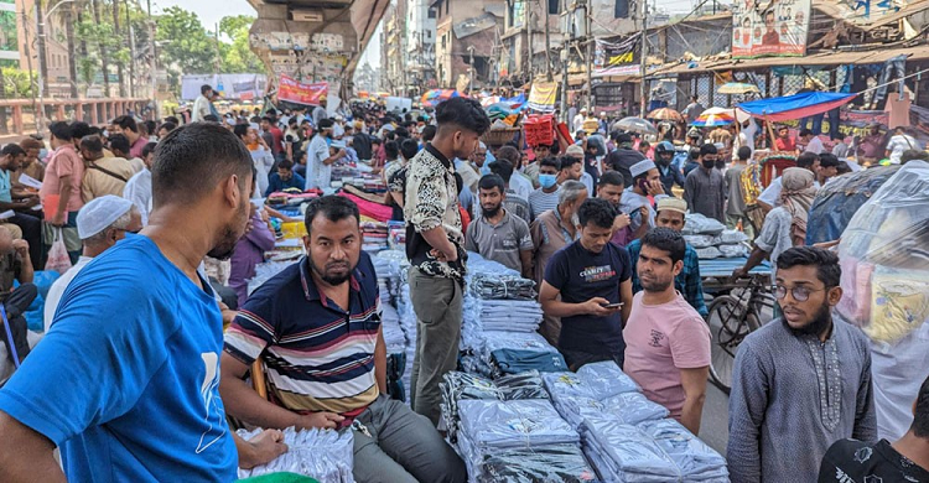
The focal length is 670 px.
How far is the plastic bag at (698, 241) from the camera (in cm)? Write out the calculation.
Edge pixels: (686, 242), (716, 241)
Real size ≈ 30.2 cm
Size in pixels = √((716 − 686)² + (242 − 241)²) = 30 px
Distance = focal length × real size ÷ size in pixels = 670 × 30.2 ÷ 30 = 674.5 cm
